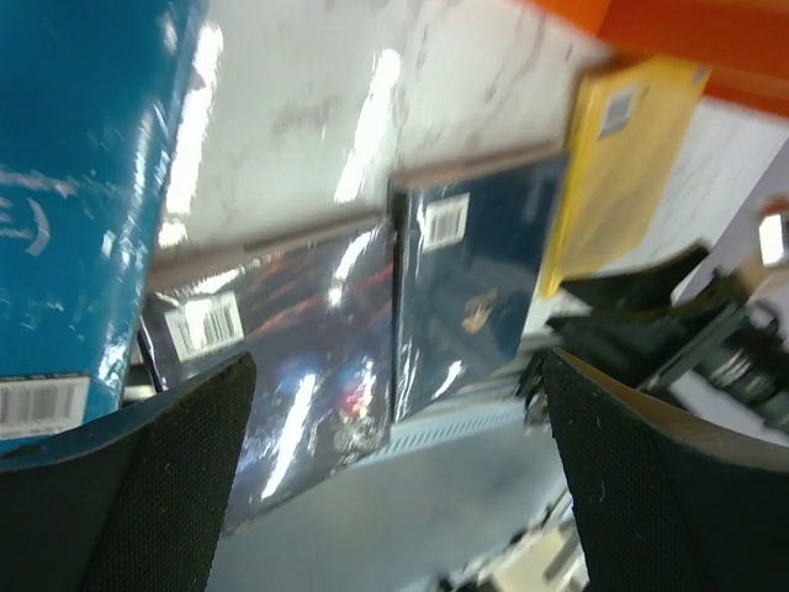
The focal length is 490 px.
Is the yellow book at [636, 105] left or right of the fingertips from this viewpoint?
right
Horizontal direction for moving the yellow book at [636, 105] to the dark blue book at [472, 221]? (left/right)
left
From the dark blue book at [472, 221], which vertical direction in the image leads to the yellow book at [636, 105]? Say up or down.
up
